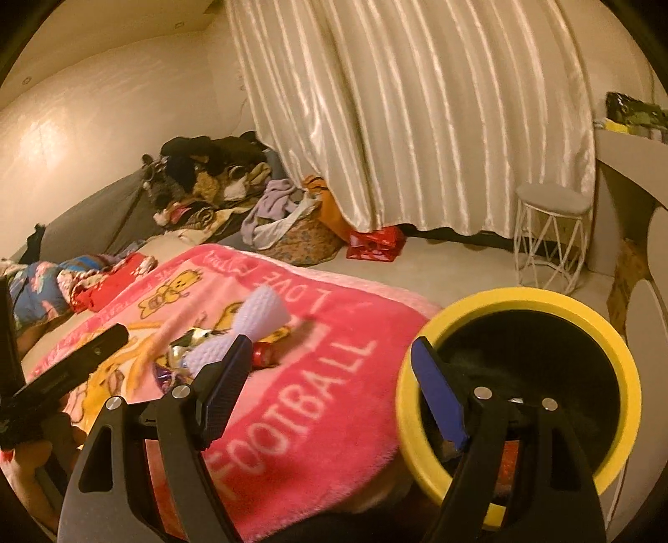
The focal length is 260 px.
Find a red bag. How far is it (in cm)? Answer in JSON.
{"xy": [381, 246], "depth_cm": 149.3}
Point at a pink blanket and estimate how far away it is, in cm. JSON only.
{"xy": [312, 430], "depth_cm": 21.3}
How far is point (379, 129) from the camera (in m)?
1.23
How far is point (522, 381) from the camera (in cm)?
27.2
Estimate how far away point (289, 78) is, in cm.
130.8
